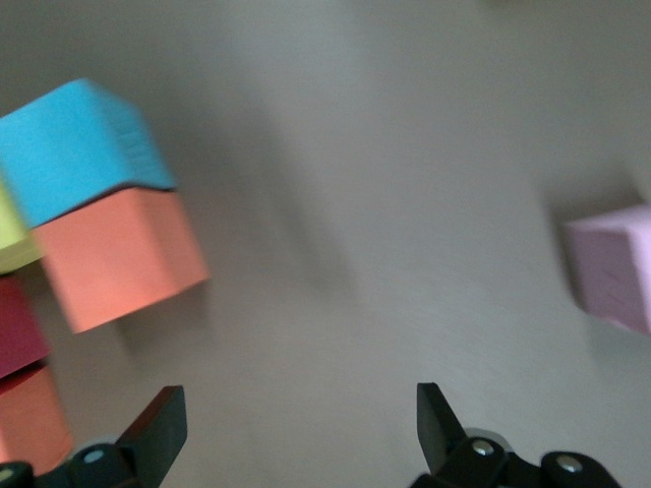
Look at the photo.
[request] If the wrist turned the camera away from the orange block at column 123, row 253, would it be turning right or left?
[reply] Right
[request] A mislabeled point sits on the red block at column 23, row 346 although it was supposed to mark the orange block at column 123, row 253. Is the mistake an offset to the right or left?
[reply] Left
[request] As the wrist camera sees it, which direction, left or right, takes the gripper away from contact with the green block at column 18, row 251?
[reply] Right
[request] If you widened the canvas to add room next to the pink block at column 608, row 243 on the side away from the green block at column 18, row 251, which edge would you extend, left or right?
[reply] Right
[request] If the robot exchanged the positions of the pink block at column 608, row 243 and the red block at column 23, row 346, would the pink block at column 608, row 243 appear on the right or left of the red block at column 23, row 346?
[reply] Left
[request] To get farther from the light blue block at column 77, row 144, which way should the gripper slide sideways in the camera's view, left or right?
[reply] Right
